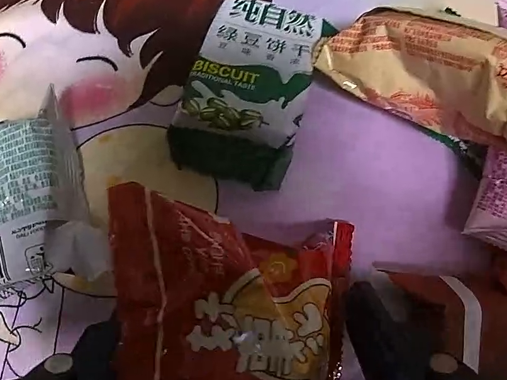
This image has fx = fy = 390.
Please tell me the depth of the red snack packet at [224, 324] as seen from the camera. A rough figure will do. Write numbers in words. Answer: ten centimetres
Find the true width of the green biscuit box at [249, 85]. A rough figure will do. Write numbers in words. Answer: four centimetres
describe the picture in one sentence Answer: Several wrapped snack packets, including red ones and a green and white one, are spread out on a cartoon-printed surface, with dark gripper parts visible at the bottom.
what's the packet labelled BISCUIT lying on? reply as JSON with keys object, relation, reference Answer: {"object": "packet labelled BISCUIT", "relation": "on", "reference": "purple surface with cartoon print"}
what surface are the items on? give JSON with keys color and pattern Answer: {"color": "light purple", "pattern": "cartoon characters"}
